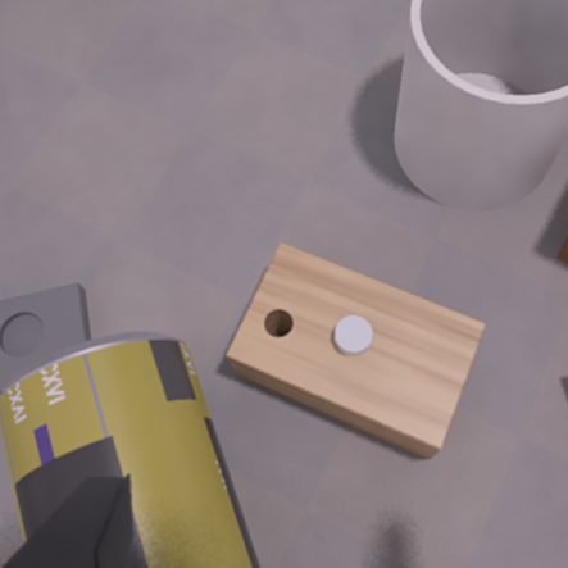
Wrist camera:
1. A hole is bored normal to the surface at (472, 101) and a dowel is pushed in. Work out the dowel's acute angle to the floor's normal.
89°.
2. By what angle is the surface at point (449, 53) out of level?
90°.
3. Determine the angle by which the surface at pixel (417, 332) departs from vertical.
90°.
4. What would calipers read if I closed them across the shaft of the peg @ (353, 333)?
1.3 centimeters.
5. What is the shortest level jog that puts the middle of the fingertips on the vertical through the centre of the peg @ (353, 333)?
5.9 centimeters.
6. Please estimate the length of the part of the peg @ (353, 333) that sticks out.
0.7 centimeters.
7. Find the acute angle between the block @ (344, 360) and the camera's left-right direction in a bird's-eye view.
24°.
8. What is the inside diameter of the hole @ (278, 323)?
1.0 centimeters.
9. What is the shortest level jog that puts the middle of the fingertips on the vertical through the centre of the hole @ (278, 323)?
6.9 centimeters.
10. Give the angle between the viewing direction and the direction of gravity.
19°.
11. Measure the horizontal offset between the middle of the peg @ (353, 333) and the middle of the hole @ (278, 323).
2.7 centimeters.
